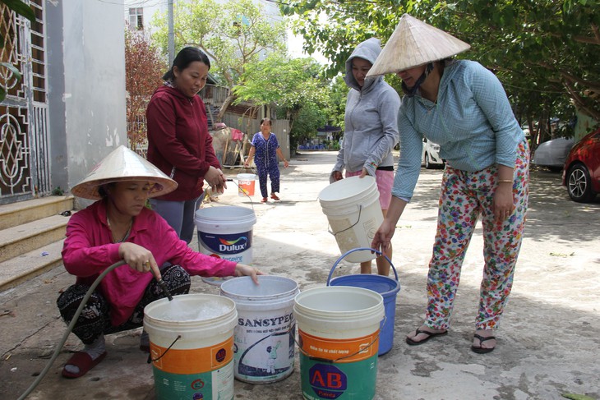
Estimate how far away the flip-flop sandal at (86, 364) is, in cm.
283.8
